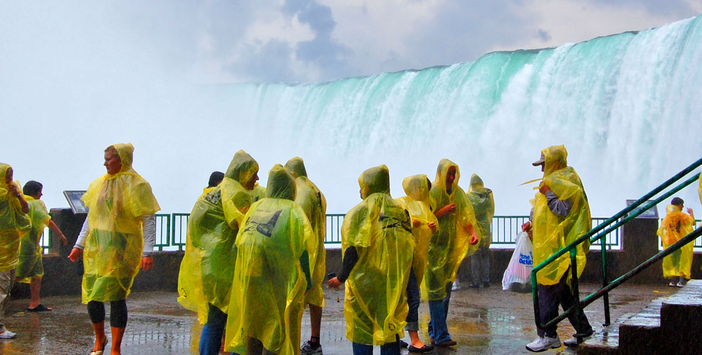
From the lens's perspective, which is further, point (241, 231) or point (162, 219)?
point (162, 219)

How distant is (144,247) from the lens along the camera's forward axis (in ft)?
19.0

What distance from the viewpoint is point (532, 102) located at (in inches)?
886

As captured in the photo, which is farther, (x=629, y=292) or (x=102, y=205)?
(x=629, y=292)

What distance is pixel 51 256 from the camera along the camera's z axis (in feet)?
34.4

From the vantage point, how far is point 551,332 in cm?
603

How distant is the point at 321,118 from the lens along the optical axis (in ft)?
101

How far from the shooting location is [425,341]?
6.90 m

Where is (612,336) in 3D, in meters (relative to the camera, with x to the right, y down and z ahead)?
(1.83, 1.12, 5.28)

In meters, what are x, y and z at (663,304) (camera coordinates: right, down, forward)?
(1.98, 0.81, 4.76)

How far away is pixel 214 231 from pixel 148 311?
429cm

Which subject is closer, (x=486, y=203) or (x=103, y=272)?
(x=103, y=272)

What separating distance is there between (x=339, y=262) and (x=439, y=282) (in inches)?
240

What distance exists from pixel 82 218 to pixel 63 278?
2.88 feet

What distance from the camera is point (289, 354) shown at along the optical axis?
4.50 meters

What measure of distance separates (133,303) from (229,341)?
559 centimetres

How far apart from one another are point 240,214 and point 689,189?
1535cm

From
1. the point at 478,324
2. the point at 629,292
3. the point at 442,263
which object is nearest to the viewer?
the point at 442,263

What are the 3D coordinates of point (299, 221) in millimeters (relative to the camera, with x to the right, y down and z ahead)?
(-315, 272, 4619)

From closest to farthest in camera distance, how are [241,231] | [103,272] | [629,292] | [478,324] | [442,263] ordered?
1. [241,231]
2. [103,272]
3. [442,263]
4. [478,324]
5. [629,292]

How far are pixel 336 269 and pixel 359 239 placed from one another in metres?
7.59

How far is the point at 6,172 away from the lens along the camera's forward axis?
23.9 feet

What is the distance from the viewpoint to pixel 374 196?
17.0 ft
